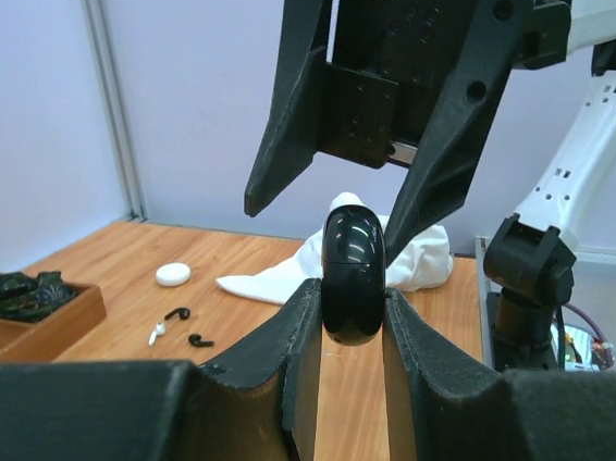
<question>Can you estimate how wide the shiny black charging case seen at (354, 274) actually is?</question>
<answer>Approximately 0.7 in</answer>
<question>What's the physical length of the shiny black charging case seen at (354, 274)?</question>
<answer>Approximately 1.8 in</answer>
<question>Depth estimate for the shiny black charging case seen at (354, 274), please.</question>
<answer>Approximately 5.0 in</answer>
